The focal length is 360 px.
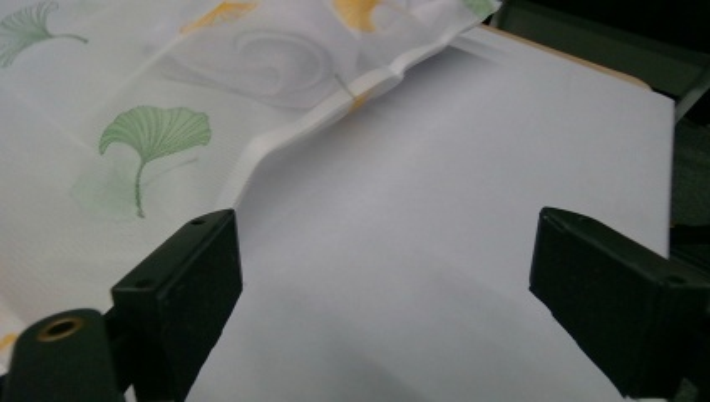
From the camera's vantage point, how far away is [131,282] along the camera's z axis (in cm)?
6.2

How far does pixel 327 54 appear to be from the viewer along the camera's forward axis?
220 mm

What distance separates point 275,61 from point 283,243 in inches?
4.30

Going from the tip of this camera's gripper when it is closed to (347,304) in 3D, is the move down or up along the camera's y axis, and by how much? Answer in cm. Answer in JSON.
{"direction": "down", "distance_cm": 3.6}

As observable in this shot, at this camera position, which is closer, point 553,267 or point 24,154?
point 553,267

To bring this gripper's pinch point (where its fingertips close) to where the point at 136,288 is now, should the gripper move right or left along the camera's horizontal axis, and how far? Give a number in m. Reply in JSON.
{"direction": "left", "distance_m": 0.045}

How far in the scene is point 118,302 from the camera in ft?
0.198

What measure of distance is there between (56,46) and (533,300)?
1.002 feet

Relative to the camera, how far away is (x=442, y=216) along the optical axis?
0.198 meters

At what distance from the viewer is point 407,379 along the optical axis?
139 mm

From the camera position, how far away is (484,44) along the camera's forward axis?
0.360m

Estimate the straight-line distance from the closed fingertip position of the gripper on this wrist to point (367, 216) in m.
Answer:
0.078

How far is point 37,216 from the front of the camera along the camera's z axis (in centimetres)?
15.5

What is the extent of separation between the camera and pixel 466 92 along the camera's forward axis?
0.288 m

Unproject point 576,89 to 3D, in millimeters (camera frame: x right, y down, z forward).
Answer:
(198, -99, 319)

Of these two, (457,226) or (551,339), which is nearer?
(551,339)

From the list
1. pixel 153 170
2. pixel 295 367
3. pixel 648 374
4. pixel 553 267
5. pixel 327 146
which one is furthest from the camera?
pixel 327 146

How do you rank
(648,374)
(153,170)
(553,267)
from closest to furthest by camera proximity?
(648,374) → (553,267) → (153,170)

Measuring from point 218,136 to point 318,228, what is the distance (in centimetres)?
6.5

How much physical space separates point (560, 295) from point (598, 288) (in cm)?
1.2

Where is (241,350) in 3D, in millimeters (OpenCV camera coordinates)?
(-42, 56, 137)

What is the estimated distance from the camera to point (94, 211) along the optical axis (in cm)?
15.6

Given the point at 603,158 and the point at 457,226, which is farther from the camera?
the point at 603,158

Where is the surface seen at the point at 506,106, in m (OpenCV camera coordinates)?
(0.120, -0.075, 0.283)

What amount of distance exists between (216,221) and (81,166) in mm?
128

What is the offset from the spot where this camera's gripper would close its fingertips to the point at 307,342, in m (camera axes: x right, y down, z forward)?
(-0.027, 0.047, 0.030)

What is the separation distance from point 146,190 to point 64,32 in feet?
0.497
